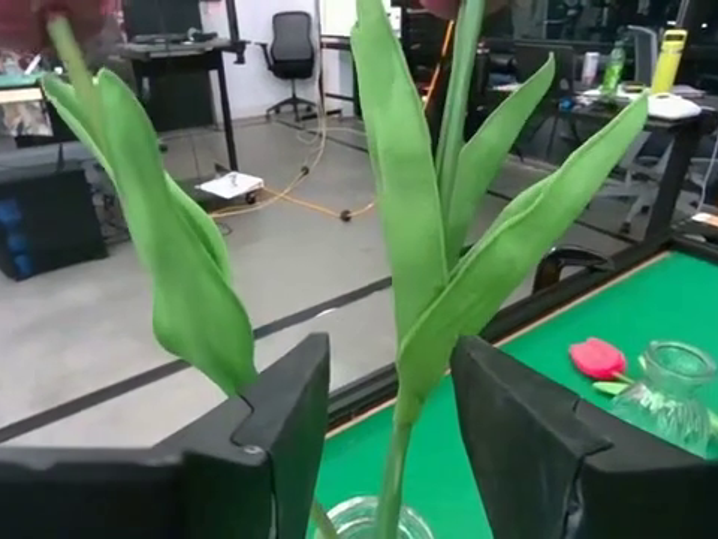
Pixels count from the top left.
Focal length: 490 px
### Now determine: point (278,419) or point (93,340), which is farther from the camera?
Point (93,340)

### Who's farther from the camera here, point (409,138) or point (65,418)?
Point (65,418)

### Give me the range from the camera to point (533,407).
Approx. 7.2 cm

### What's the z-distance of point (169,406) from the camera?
Approx. 150.1 cm

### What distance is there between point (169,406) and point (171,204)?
Approx. 157.2 cm

